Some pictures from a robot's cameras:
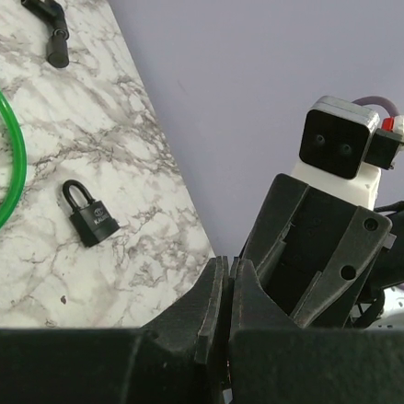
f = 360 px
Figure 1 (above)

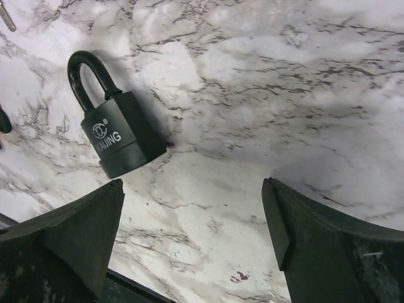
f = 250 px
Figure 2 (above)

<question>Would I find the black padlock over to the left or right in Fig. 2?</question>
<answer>Left.</answer>
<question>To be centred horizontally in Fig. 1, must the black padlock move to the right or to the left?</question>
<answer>Right.</answer>
